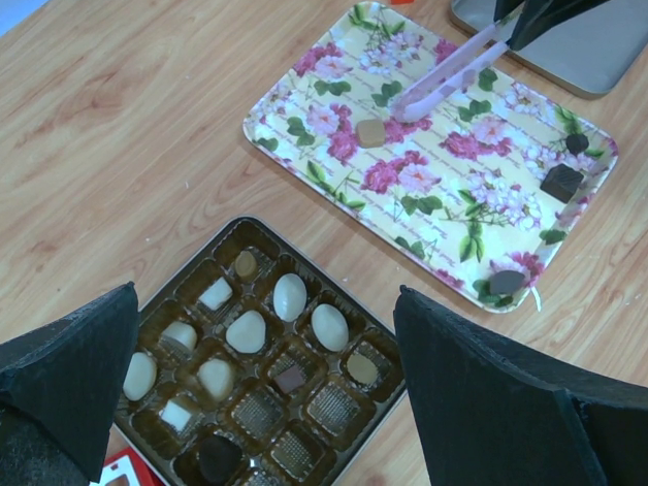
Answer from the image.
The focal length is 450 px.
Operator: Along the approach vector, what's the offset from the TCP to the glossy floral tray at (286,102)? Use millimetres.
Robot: 313 mm.
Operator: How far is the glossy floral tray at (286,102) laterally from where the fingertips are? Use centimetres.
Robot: 1.7 cm right, approximately.
